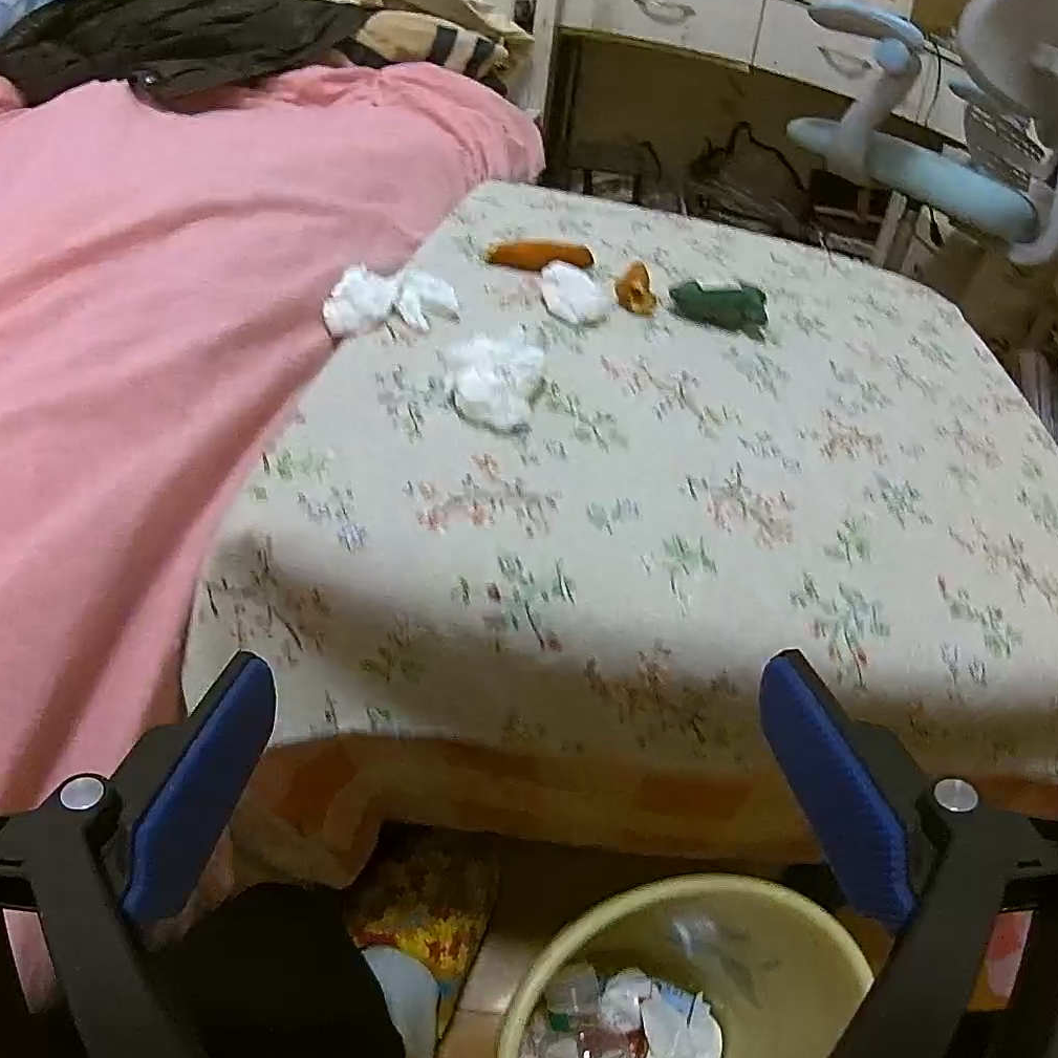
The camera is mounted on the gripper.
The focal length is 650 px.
For the bigger wad and the blue desk chair, which is farther from the camera?
Answer: The blue desk chair.
Give your best guess for how wide the bigger wad is. Measure in mm. A rough figure will do.
Answer: 45 mm.
